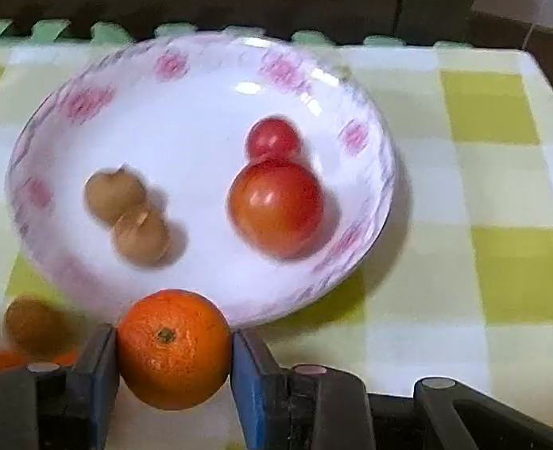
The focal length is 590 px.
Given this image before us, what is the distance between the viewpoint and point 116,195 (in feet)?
0.87

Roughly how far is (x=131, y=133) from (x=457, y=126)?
7.39 inches

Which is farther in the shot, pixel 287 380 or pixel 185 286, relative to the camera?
pixel 185 286

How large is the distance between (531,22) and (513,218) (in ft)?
1.96

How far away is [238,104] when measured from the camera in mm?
329

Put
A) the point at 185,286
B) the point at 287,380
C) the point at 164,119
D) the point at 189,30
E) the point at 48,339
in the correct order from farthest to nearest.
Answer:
the point at 189,30 → the point at 164,119 → the point at 185,286 → the point at 48,339 → the point at 287,380

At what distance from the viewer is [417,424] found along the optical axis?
3.61 inches

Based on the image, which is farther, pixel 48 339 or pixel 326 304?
pixel 326 304

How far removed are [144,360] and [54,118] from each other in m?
0.20

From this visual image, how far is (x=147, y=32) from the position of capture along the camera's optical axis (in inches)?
15.50

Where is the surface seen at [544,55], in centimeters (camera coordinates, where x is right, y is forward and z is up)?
(40.7, 79.2, 24.2)

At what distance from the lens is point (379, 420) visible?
94 millimetres

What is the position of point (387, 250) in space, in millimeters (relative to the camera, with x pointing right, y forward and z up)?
(54, 287, -13)

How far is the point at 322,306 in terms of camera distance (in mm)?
268

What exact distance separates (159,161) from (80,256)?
71mm

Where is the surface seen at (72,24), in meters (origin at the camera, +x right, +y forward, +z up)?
(-0.143, 0.390, 0.145)

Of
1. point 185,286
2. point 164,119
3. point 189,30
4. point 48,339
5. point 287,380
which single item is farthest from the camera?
point 189,30

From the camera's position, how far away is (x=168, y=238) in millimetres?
278

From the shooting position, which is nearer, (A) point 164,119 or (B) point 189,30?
(A) point 164,119

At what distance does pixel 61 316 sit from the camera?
0.24 m

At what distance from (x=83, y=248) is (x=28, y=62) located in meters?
0.17

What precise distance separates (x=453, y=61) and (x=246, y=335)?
287 millimetres

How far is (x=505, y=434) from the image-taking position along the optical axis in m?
0.08
